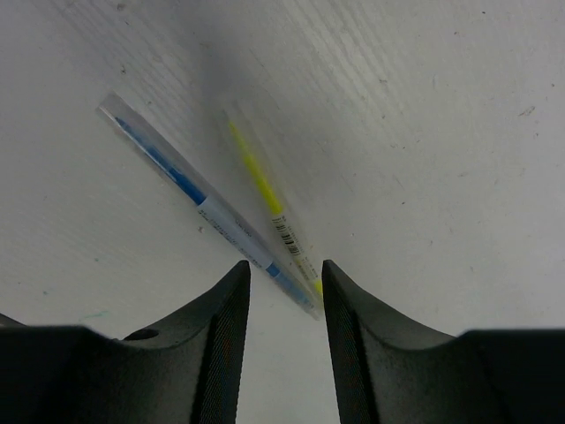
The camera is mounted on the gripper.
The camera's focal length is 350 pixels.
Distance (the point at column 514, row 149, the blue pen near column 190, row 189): 6.1 inches
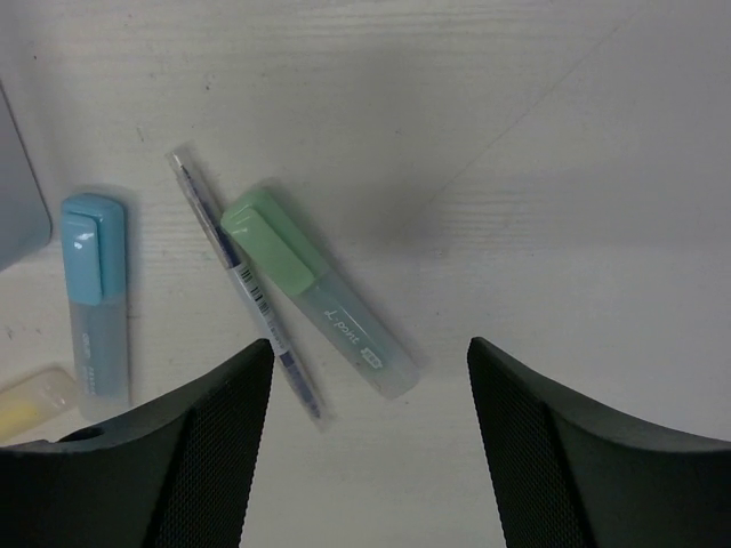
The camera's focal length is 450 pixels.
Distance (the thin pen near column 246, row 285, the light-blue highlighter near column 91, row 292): 2.6 inches
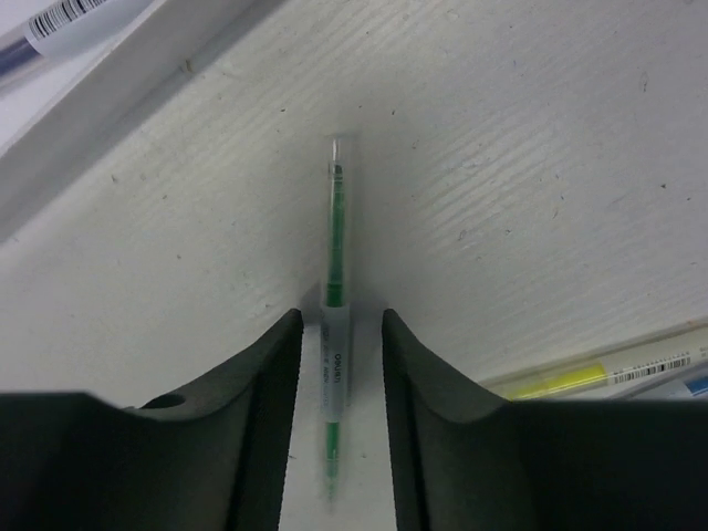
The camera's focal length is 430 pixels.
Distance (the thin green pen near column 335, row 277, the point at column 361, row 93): 2.2 inches
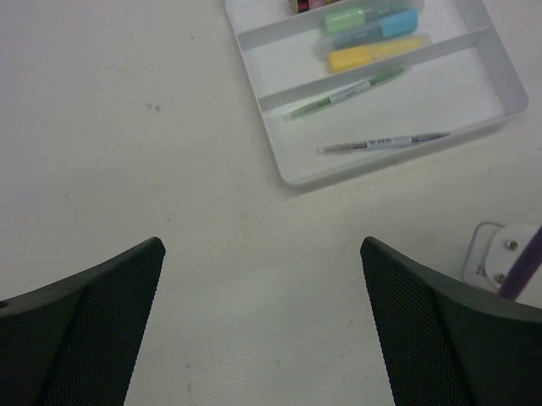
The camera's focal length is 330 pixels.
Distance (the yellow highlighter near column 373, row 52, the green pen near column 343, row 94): 2.2 inches
